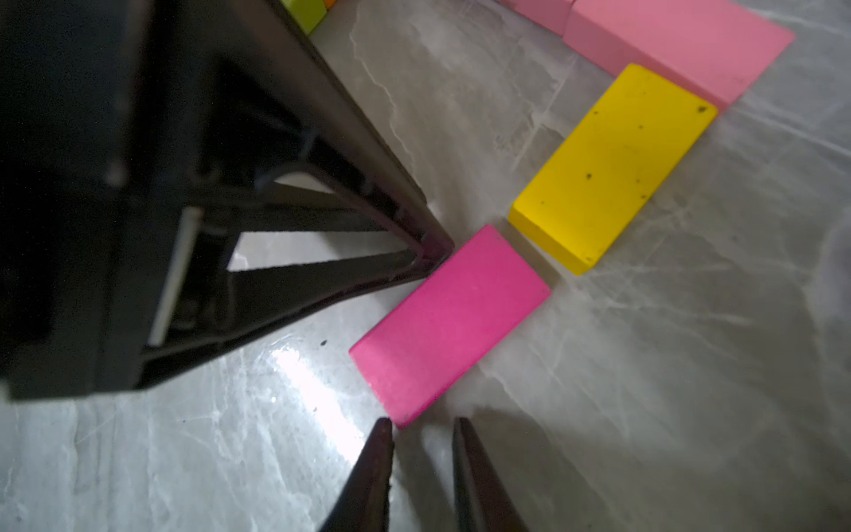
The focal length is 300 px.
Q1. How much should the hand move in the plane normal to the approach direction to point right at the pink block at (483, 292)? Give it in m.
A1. 0.018 m right; 0.040 m up.

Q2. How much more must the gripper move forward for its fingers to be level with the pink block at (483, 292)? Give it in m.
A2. About 0.016 m.

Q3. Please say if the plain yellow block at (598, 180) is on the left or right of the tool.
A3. Right.

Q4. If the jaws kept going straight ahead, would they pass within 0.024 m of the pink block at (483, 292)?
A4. No.

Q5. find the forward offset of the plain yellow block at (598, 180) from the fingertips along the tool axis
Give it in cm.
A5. About 3.1 cm.

